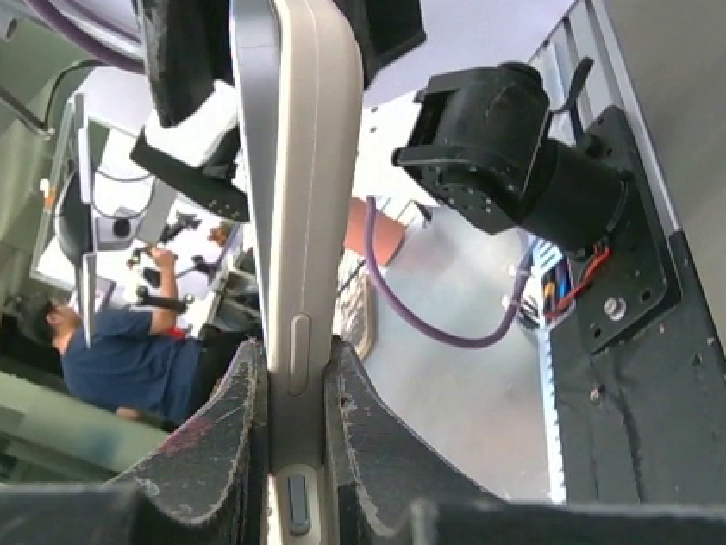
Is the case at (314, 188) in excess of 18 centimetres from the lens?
nope
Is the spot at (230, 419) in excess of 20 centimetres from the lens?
nope
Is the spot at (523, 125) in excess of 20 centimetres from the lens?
yep
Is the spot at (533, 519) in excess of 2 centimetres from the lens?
yep
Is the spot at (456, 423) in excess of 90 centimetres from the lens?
nope
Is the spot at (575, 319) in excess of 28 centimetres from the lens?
yep
